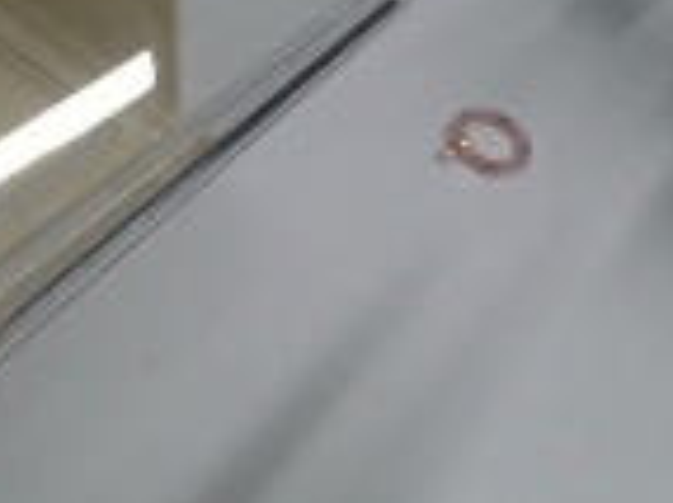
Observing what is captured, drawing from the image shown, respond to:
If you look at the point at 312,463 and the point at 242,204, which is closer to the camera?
the point at 312,463

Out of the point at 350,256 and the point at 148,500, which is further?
the point at 350,256

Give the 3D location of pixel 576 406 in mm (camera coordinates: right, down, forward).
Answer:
(63, 40, 270)

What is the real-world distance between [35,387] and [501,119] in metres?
0.173

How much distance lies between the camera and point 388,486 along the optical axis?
240 mm

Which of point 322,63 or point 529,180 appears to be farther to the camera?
point 529,180

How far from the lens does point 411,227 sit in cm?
29.1

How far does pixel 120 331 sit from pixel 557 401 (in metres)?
0.113

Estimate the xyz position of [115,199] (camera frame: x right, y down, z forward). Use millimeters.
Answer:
(-35, -8, 161)

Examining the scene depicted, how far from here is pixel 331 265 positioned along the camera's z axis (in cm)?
27.3

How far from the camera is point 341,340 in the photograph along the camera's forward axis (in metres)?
0.260

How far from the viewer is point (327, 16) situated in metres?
0.201

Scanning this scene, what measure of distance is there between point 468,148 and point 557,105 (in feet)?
0.151

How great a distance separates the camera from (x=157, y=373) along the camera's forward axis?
239mm

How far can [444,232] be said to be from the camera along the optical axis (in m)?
0.293

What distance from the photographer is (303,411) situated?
0.804 ft

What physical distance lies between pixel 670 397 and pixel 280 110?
0.153 metres
